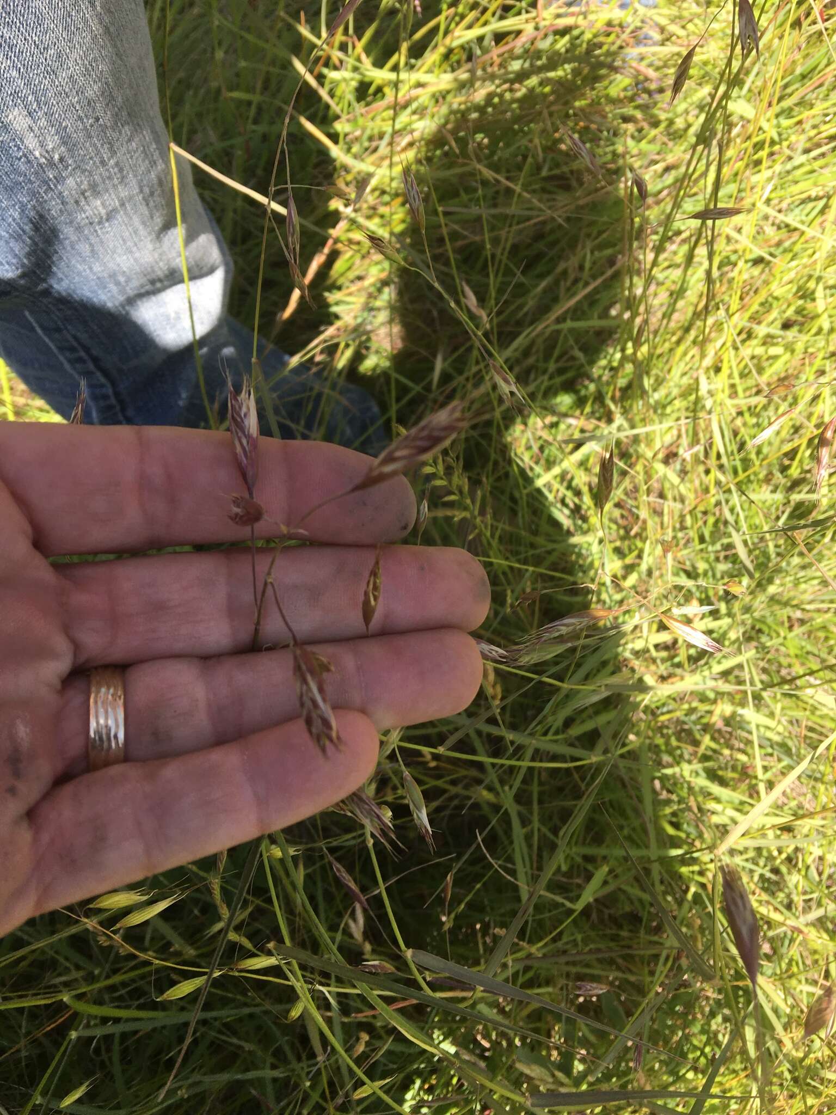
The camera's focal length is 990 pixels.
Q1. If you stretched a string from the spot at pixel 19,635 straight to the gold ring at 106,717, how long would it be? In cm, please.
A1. 2.5 cm

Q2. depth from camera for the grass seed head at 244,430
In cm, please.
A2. That's 19.1 cm.

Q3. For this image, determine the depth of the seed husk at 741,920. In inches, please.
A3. Depth: 6.2 in.

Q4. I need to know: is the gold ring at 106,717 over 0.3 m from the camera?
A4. No

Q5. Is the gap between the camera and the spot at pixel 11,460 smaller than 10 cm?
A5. No

